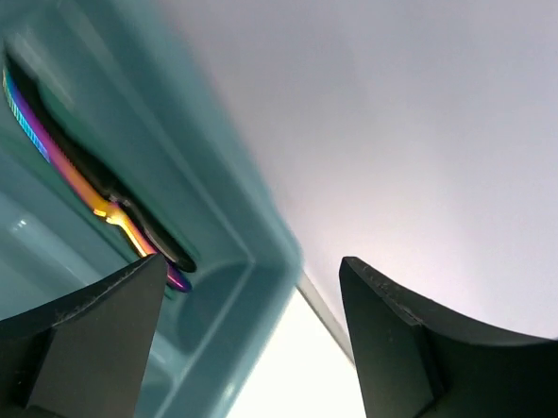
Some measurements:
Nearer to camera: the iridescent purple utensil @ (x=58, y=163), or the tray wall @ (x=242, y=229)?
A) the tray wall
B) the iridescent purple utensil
B

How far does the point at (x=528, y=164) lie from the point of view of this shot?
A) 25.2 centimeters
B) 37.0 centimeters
A

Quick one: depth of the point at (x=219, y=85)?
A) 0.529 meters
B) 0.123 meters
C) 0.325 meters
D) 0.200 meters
C

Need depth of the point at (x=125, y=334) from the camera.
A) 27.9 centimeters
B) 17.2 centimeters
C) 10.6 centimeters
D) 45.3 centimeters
C

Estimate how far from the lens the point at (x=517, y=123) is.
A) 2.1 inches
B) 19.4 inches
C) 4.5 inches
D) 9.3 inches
D

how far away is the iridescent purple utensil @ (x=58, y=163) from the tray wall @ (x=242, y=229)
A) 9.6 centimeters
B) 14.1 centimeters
B

